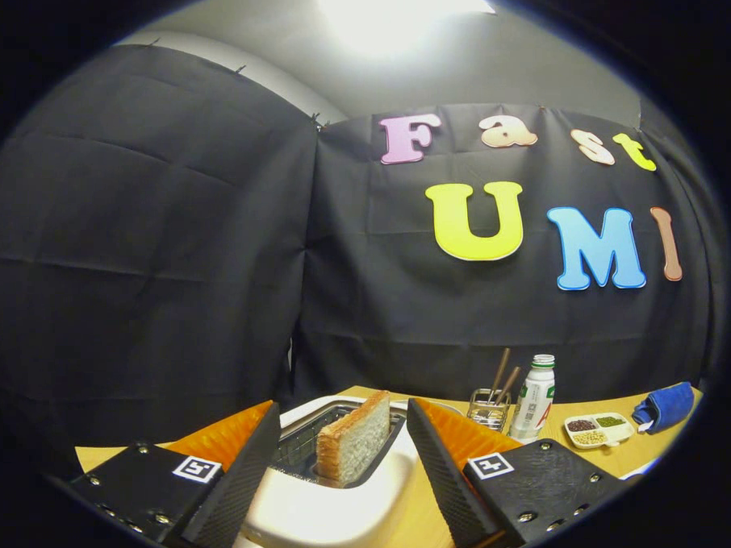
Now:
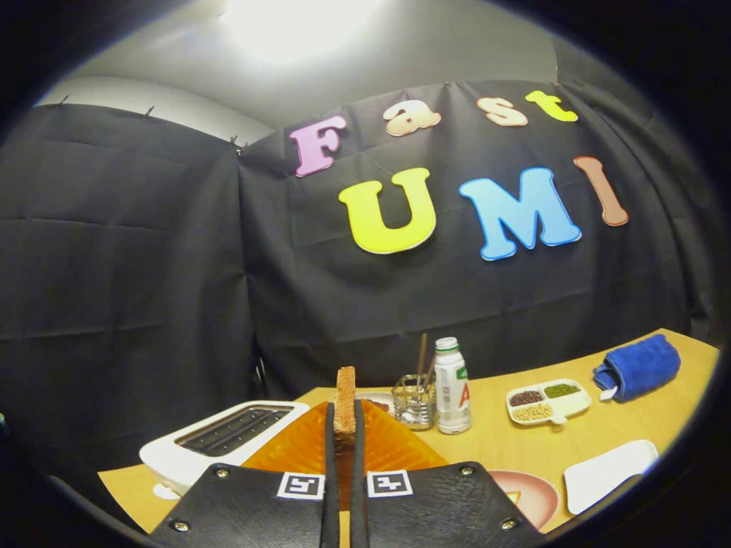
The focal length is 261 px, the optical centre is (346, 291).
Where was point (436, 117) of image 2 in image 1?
[533, 137]
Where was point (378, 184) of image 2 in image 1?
[468, 189]
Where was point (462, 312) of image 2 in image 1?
[527, 335]
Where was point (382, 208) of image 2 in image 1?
[470, 213]
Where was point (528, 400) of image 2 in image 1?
[583, 427]
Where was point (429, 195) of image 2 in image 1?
[519, 211]
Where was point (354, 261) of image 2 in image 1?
[430, 261]
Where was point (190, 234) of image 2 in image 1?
[259, 195]
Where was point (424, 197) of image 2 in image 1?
[515, 212]
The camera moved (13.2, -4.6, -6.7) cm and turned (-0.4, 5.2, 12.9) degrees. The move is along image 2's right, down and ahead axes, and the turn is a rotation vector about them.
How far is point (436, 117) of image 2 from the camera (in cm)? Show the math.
Same point in image 1: (533, 137)
Lens distortion: too large to triangulate
Estimated depth ≈ 73.2 cm
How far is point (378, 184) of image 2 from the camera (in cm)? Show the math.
Same point in image 1: (468, 189)
Lens distortion: too large to triangulate
Estimated depth ≈ 82.3 cm
